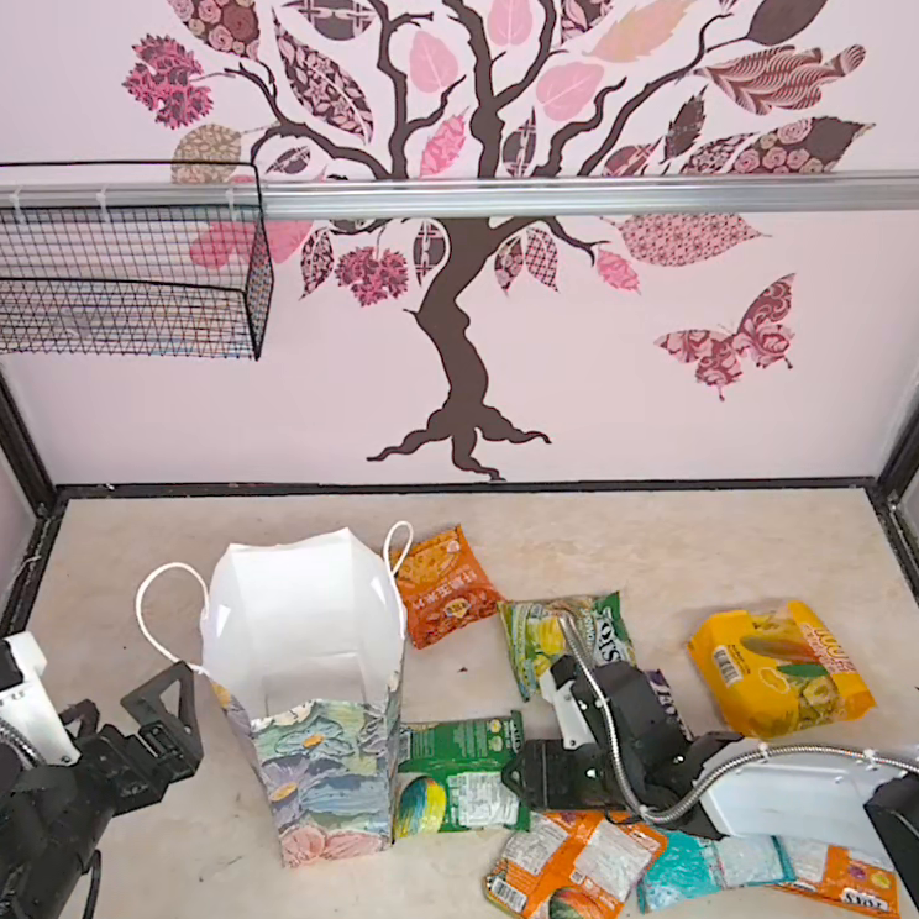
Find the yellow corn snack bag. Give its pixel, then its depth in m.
(768, 667), 0.986 m
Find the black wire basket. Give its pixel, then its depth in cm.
(138, 281), 81.4 cm
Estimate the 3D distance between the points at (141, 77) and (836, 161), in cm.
71.1
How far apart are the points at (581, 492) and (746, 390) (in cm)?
25.3
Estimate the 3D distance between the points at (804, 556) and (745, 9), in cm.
63.5
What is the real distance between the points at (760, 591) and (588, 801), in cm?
43.6
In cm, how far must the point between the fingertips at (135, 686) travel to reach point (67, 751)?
10.5
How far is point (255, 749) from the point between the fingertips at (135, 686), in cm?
11.0
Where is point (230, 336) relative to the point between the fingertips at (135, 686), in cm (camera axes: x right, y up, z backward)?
2.3, 31.9, -21.4
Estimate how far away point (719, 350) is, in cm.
114.1
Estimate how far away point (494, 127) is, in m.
0.91
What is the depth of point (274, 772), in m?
0.76
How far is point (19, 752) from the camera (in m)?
0.48
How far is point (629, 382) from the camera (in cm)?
117.6
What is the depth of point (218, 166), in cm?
92.9
